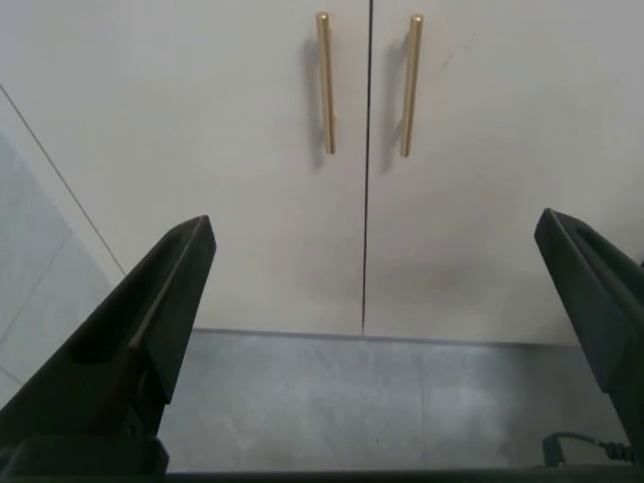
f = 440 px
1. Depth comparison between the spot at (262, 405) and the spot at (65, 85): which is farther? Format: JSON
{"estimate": "spot at (262, 405)"}
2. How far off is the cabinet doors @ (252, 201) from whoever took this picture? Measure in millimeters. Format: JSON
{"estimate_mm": 559}
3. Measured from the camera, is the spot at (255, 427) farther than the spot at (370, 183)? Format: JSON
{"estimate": true}
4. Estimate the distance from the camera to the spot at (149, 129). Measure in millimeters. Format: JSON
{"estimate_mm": 485}
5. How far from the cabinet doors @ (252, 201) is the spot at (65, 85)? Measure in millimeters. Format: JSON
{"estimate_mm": 228}
